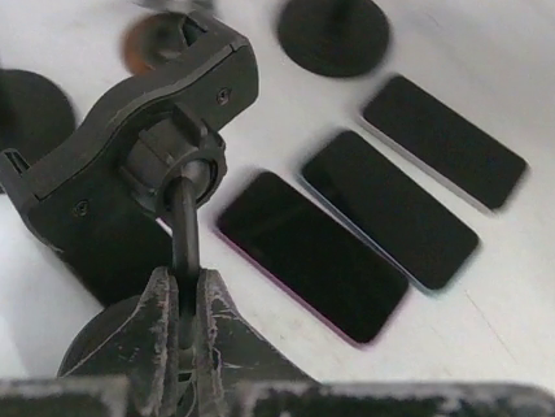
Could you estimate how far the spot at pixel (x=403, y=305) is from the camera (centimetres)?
Approximately 42.8 cm.

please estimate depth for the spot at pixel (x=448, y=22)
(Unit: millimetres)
Approximately 596 mm.

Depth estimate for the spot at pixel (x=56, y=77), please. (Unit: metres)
Approximately 0.457 m.

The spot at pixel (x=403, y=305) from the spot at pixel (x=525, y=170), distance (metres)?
Approximately 0.180 m.

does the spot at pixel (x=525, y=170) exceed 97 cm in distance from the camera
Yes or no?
No.

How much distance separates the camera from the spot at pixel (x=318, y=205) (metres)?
Approximately 0.443 m.

